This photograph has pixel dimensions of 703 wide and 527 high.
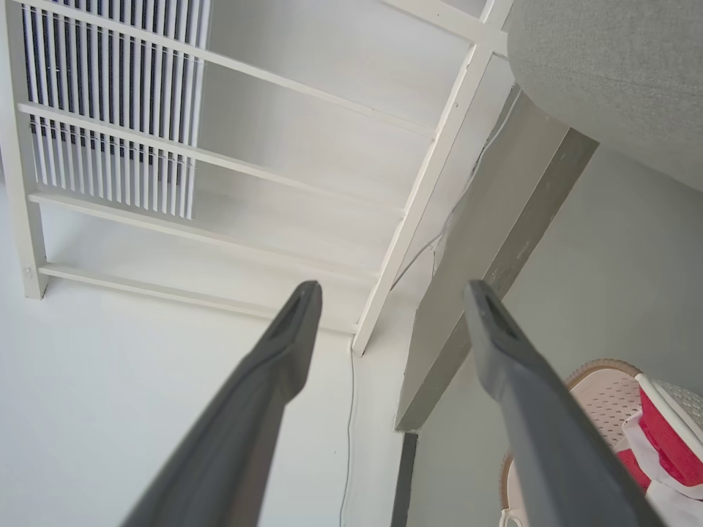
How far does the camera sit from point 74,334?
3.028ft

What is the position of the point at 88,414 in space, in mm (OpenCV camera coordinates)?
(-632, 365, 894)

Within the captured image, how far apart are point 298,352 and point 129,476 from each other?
1080 millimetres

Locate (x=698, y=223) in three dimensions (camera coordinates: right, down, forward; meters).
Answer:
(0.447, -0.052, 0.414)

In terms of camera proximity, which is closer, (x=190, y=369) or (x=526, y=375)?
(x=526, y=375)

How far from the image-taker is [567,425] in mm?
61

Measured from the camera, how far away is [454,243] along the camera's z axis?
981 millimetres

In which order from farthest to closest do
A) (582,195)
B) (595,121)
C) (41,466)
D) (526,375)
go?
(41,466), (582,195), (595,121), (526,375)

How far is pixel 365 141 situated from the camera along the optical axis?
1.007m

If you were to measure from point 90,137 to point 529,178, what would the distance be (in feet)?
3.053

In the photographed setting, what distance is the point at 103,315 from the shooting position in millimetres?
947

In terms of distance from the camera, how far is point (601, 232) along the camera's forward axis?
0.568 meters

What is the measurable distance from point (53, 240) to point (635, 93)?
119.0cm

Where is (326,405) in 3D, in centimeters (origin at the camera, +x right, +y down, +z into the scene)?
(-6.7, 40.6, 103.4)

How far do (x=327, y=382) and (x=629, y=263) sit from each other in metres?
0.806

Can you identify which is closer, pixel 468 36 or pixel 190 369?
pixel 468 36

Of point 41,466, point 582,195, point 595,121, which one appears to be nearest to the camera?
point 595,121

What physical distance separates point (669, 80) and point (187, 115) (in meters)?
0.808

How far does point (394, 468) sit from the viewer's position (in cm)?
104.6

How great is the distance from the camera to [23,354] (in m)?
0.889

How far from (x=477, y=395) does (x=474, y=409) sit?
1.31 inches

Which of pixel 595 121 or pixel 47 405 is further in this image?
pixel 47 405

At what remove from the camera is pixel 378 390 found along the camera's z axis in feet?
3.526
